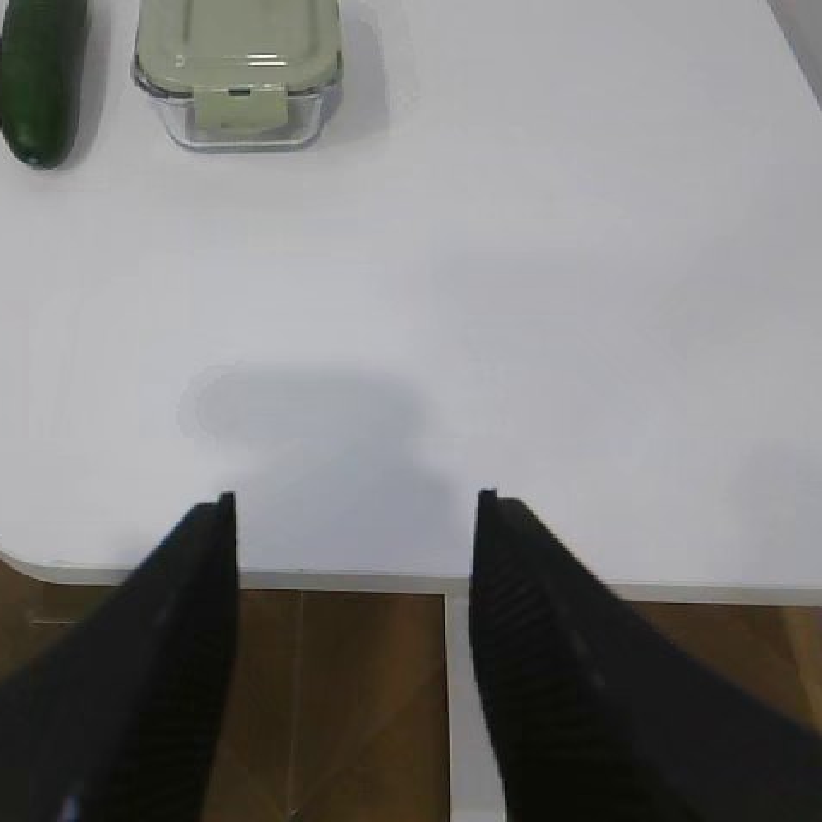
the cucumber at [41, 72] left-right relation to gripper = left
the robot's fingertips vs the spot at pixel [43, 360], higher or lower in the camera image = lower
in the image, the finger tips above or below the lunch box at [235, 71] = below
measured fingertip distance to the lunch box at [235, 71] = 0.348 meters
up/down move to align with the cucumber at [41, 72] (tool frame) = up by 0.036 meters
